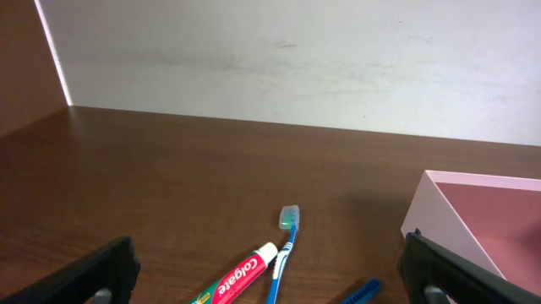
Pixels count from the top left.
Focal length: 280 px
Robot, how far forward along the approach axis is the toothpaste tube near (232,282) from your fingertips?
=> The toothpaste tube near (232,282) is 10.4cm ahead.
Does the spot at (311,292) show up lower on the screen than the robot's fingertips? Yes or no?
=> Yes.
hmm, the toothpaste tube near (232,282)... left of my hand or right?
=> left
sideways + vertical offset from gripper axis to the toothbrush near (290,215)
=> Move the gripper 2.4cm right and 15.3cm down.
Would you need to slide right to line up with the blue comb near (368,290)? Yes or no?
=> Yes
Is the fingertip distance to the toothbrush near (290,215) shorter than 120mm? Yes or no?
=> No
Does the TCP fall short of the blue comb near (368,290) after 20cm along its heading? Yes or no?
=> No
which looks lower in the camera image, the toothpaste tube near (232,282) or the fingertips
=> In the camera image, the toothpaste tube near (232,282) appears lower than the fingertips.
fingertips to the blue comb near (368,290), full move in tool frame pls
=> Move 9.6cm right, 16.7cm down and 11.0cm forward.
